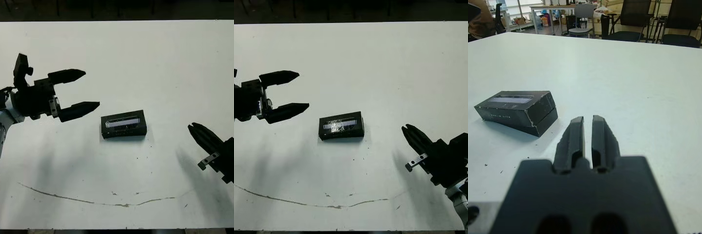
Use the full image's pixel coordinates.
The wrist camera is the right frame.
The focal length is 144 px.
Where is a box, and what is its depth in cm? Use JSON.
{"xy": [517, 112], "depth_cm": 18.0}
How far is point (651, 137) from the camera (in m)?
0.18
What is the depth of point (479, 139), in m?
0.19
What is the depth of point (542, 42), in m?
0.60
